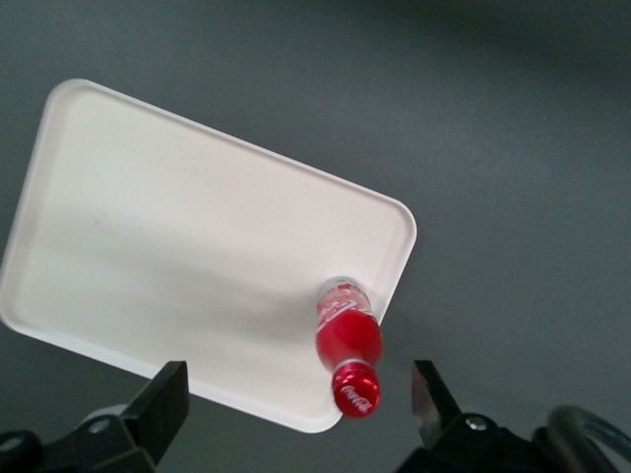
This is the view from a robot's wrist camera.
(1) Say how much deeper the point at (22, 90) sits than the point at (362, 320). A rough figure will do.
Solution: The gap is 3 inches.
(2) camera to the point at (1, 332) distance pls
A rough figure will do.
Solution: I'd estimate 15 inches.
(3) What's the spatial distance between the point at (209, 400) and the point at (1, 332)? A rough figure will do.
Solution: Roughly 9 inches.
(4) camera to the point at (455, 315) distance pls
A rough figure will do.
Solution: Looks like 15 inches.
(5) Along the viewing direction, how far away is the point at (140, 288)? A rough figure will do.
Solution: About 15 inches from the camera.
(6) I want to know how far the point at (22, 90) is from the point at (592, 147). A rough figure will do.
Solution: About 22 inches.
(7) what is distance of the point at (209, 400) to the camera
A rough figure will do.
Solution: Depth: 16 inches.
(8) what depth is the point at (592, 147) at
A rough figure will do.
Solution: It's about 15 inches away.
